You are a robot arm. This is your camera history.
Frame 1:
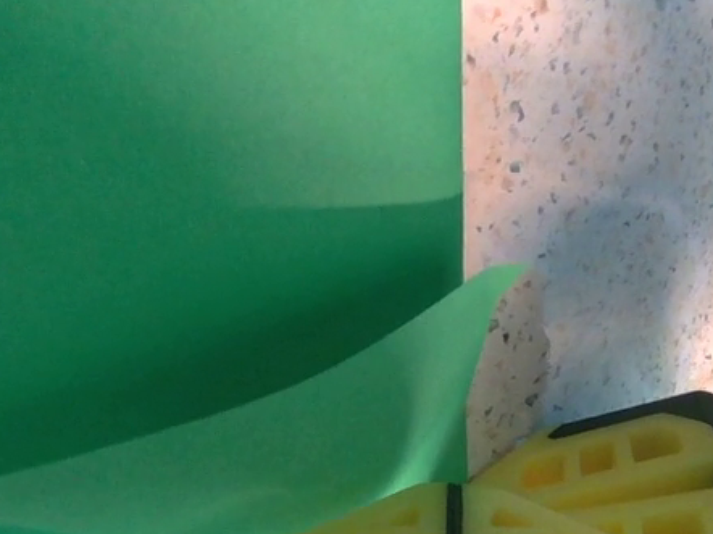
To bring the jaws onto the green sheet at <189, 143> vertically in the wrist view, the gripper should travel 5.3 cm up.
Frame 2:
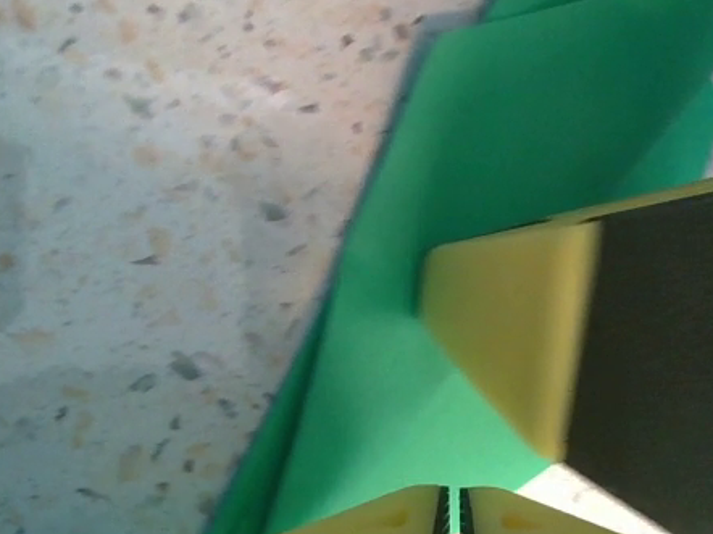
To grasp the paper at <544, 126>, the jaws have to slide right.
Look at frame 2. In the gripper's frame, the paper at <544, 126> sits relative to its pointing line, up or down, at 4.3 cm up.
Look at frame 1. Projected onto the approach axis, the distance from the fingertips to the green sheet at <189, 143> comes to 1.0 cm.
